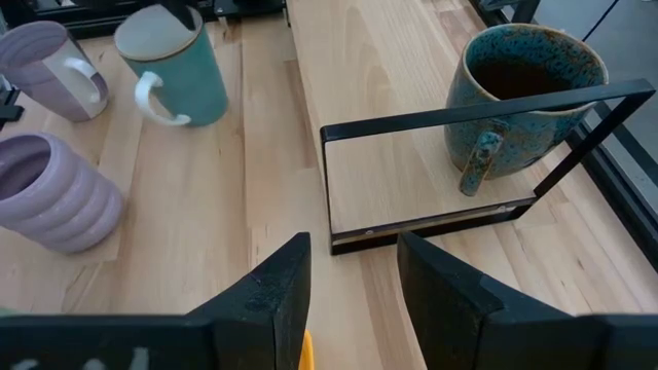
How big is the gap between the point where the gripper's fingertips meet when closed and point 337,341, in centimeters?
22.4

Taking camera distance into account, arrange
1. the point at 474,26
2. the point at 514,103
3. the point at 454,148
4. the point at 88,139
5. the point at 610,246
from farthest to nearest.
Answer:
the point at 474,26
the point at 88,139
the point at 610,246
the point at 454,148
the point at 514,103

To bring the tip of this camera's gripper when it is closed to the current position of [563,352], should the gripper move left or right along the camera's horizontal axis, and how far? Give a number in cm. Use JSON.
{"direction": "right", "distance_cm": 2.0}

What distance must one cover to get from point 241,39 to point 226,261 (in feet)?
1.221

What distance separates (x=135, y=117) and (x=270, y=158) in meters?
0.210

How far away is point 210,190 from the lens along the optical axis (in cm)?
39.0

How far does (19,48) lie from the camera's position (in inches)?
14.98

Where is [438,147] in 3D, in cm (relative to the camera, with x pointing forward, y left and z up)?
(35.0, -11.6, 4.2)

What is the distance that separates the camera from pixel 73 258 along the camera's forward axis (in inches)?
13.88

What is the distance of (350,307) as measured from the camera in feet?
1.028

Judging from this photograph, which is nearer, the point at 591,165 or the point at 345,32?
the point at 591,165

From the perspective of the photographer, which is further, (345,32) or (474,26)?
(474,26)

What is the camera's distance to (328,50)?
0.441 metres

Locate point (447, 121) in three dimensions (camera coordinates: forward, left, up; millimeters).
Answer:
(193, -70, 38)

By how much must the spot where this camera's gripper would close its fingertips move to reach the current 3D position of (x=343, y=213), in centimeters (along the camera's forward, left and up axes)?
(20.6, -0.5, -0.6)

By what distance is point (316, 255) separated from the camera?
343 mm

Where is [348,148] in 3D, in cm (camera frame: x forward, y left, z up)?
(35.5, -2.2, 4.1)

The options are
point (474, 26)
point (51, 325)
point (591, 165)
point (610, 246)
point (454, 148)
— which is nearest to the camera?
point (51, 325)

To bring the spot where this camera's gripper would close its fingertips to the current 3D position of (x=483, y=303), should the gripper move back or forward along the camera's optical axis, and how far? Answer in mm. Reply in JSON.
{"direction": "back", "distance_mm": 47}

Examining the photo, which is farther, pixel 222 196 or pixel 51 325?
pixel 222 196

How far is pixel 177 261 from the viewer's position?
13.61 inches

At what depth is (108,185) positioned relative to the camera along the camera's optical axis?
0.355m

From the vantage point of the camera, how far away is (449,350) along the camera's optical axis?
0.073m

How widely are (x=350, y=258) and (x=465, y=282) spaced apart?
272 mm

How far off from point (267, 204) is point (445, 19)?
1.410 feet

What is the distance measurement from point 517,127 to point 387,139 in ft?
0.487

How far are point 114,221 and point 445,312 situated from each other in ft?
1.255
